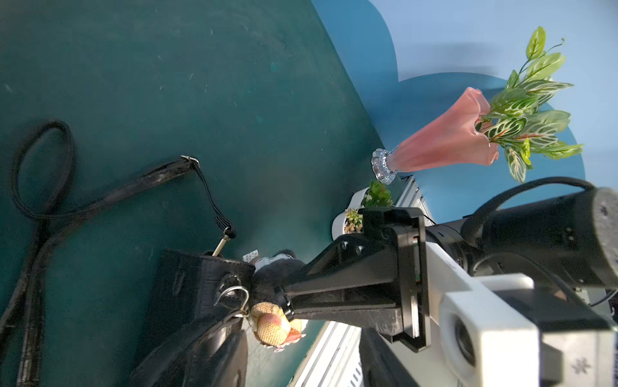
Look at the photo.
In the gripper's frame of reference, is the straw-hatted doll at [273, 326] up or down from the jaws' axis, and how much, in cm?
5.1 cm down
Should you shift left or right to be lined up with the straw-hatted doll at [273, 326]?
Left
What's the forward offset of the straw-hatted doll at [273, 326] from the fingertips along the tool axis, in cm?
3.5 cm
